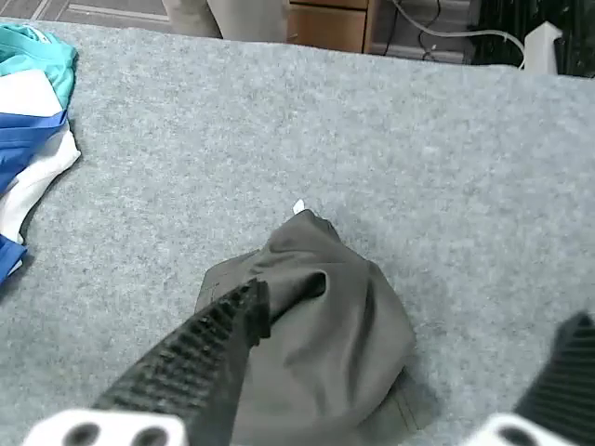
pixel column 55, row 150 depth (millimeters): 408
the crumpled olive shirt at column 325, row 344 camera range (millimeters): 307
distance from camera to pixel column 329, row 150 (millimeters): 393
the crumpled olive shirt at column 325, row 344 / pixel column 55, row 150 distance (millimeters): 313
